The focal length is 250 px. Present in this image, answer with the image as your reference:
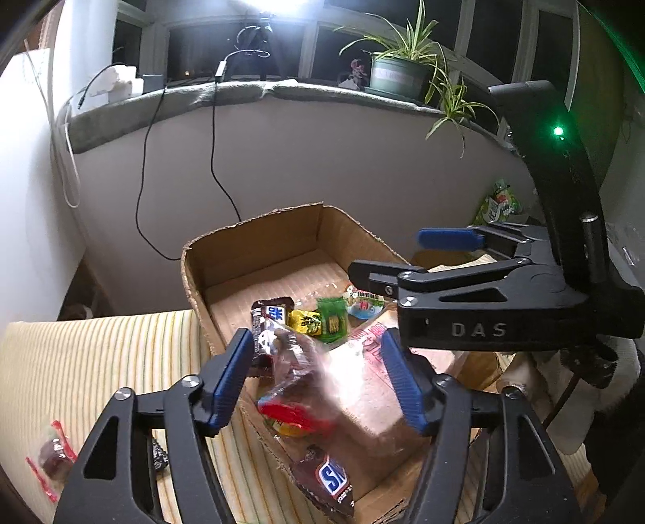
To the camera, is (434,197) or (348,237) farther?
(434,197)

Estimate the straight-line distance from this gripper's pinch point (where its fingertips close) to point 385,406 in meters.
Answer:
0.074

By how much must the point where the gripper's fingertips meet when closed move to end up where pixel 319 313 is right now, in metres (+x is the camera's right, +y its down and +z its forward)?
(0.001, 0.007, 0.093)

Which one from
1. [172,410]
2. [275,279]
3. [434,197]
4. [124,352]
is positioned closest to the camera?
[172,410]

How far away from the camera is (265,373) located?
16.5 cm

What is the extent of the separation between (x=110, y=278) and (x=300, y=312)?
588 mm

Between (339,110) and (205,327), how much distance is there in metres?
0.441

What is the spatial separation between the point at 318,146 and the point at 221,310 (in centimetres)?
37.3

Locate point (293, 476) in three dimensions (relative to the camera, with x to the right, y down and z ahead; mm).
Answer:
(-12, 101, 88)

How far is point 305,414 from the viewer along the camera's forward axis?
0.132 metres

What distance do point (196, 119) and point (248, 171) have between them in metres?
0.149

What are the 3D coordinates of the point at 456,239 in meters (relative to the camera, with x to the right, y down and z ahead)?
(0.104, -0.021, 0.164)

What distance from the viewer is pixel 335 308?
220 mm

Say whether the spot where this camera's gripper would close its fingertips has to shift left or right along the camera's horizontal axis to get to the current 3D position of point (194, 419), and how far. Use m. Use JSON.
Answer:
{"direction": "left", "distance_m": 0.038}

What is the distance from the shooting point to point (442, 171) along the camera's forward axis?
56.7 centimetres

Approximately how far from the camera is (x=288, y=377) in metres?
0.135

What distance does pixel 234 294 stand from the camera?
241mm

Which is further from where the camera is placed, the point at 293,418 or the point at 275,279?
the point at 275,279

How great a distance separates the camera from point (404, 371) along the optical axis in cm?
8.2

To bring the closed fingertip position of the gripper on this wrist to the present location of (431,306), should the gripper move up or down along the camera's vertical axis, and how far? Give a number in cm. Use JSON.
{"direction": "up", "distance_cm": 2.2}

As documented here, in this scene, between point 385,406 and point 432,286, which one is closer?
point 432,286

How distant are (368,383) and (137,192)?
0.506m

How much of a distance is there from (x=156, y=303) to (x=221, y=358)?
0.647 meters

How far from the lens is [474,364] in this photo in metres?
0.169

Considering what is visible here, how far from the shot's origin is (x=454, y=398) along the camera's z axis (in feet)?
0.202

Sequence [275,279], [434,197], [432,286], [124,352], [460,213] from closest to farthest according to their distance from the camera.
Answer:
1. [432,286]
2. [124,352]
3. [275,279]
4. [434,197]
5. [460,213]

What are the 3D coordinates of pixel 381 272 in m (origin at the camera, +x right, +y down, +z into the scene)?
(0.036, 0.003, 0.136)
